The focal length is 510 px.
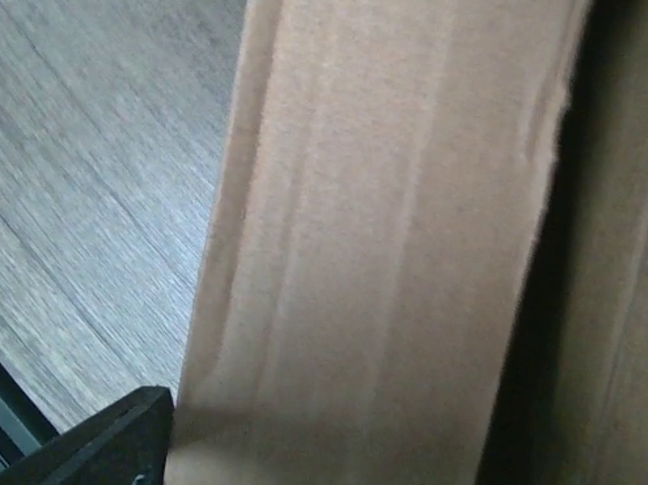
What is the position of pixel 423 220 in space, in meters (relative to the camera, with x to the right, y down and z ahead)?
(0.014, -0.003, 0.071)

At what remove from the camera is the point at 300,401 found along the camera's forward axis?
78mm

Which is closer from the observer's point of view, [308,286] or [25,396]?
[308,286]

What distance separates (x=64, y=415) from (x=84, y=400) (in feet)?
0.035

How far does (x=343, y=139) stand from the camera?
72 millimetres

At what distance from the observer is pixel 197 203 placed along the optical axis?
18.0 cm

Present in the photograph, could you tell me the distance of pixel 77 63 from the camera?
0.606 ft

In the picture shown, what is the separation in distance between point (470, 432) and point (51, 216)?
0.573 ft

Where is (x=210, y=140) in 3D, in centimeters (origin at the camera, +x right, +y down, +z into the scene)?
(-3.9, -3.5, 17.7)

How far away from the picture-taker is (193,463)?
0.265ft

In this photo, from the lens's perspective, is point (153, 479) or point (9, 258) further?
point (9, 258)

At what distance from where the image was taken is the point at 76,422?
200 millimetres

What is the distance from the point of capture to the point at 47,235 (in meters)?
0.195

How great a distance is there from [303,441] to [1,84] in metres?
0.184

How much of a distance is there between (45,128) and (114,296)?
2.59 inches

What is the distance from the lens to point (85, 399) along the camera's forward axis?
0.199m

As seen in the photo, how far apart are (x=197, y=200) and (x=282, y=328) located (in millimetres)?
112

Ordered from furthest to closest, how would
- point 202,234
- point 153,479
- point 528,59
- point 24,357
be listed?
point 24,357
point 202,234
point 153,479
point 528,59

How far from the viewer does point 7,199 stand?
0.646 feet

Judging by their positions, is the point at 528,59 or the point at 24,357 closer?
the point at 528,59

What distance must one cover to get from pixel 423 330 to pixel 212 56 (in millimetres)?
136

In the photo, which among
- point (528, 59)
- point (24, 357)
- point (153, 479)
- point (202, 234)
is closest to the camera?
point (528, 59)

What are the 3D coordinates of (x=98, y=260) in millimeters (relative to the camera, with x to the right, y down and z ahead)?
(-82, 7, 191)
